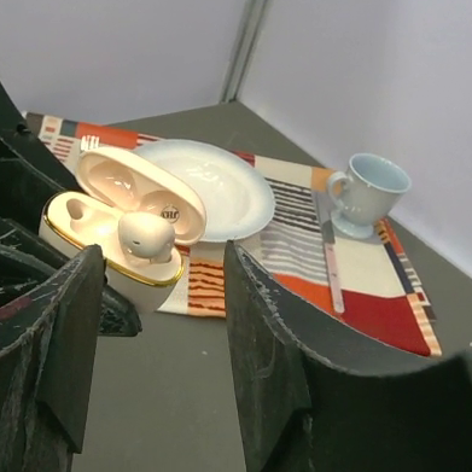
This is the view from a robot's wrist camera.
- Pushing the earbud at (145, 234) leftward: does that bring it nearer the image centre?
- No
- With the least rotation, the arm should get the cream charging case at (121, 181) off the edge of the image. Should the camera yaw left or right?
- Right
